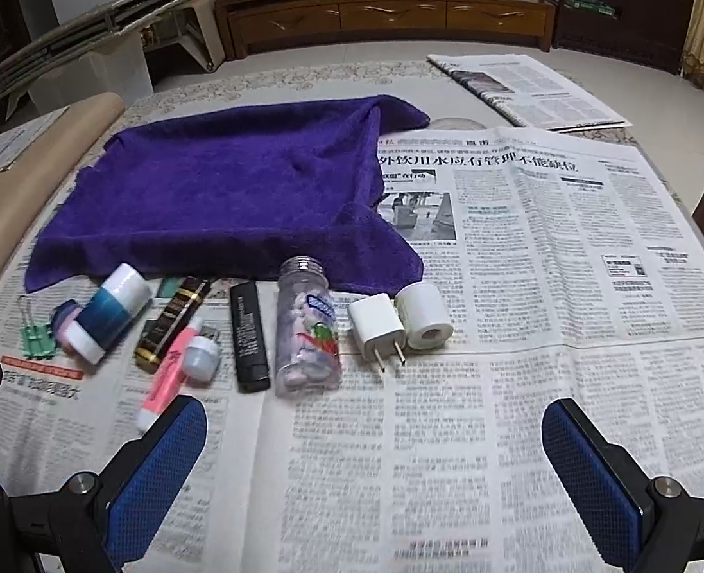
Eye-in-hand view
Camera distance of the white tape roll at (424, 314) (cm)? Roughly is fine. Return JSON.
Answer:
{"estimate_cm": 23}
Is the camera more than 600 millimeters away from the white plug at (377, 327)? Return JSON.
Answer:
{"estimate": false}
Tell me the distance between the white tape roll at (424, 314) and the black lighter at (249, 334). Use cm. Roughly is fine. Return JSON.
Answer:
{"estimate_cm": 11}
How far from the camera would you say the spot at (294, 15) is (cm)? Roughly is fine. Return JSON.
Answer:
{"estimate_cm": 173}
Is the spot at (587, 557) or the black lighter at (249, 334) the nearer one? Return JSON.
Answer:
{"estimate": "spot at (587, 557)"}
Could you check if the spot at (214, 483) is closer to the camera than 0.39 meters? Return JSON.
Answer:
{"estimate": true}
